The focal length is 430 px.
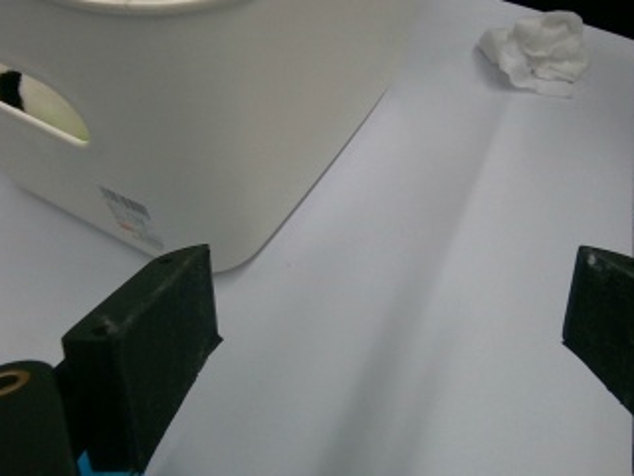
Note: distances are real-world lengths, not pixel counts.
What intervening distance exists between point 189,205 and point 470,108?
255 mm

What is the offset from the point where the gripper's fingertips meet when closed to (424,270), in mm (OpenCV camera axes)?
(44, 12, 133)

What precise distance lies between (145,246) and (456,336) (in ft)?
0.547

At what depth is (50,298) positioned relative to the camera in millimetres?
226

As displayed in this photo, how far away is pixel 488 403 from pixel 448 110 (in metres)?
0.227

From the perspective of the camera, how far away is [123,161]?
16.6 cm

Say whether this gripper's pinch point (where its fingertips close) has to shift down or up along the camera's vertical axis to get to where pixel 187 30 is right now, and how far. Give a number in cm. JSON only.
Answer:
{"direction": "up", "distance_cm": 6.4}

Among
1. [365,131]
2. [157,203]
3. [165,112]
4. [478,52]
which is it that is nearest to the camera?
[165,112]

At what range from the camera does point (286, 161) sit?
21.0cm

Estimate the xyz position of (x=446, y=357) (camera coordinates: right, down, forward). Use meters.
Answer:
(0.067, 0.061, 0.215)

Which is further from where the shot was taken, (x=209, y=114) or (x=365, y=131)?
(x=365, y=131)

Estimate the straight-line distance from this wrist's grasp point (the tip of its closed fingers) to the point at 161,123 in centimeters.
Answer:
8.8

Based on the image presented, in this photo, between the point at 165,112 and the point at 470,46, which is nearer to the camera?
the point at 165,112

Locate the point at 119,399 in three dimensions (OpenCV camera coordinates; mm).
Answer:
(-29, 24, 67)

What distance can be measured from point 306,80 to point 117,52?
0.084 metres

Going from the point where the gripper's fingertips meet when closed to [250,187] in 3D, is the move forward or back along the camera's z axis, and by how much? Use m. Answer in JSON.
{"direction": "forward", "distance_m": 0.077}

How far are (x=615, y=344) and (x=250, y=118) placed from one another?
134 millimetres

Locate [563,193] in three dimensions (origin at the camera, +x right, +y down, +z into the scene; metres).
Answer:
(0.173, -0.031, 0.287)

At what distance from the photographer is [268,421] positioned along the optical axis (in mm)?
195

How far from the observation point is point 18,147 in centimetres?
20.9

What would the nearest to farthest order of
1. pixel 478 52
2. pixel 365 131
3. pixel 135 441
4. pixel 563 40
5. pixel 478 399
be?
pixel 135 441 < pixel 478 399 < pixel 365 131 < pixel 563 40 < pixel 478 52

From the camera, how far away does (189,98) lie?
13.6 cm

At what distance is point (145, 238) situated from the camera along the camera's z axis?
21.5 centimetres

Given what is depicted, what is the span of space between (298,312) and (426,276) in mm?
76

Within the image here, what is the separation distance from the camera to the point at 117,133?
15.4 centimetres

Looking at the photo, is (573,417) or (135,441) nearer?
(135,441)

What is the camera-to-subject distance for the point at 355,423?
0.195m
